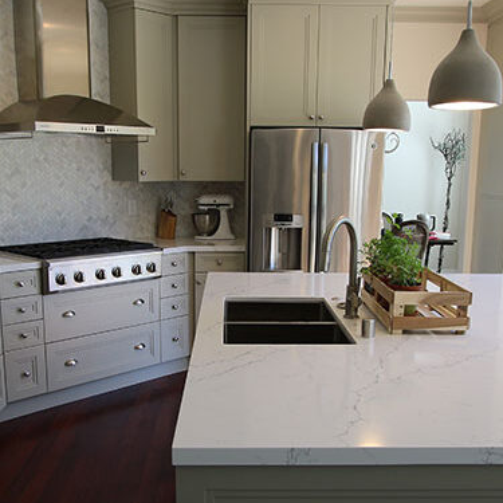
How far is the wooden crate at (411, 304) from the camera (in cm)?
206.2
